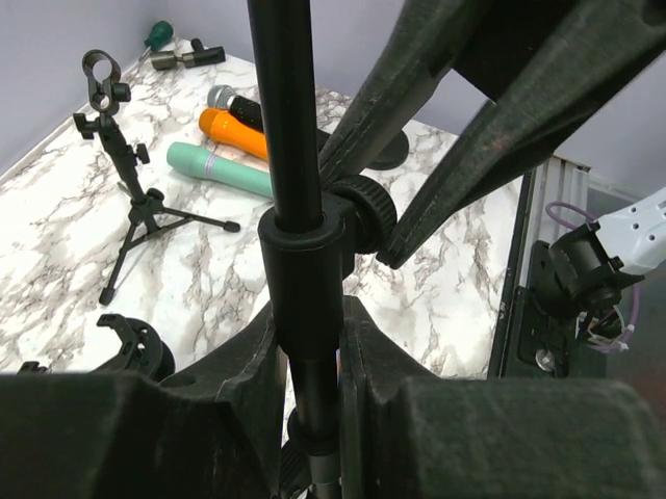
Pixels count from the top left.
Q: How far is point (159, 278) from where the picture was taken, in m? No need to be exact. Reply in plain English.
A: The distance between the lens and point (159, 278) is 0.52 m.
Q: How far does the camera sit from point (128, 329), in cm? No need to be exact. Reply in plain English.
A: In this image, the depth of point (128, 329) is roughly 30 cm.
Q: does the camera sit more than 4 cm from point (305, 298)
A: Yes.
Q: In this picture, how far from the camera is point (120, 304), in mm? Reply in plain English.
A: The range from the camera to point (120, 304) is 497 mm.
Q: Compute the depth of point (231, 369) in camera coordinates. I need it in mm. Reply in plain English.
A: The distance from the camera to point (231, 369) is 80 mm.
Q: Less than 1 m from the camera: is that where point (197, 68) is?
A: Yes.
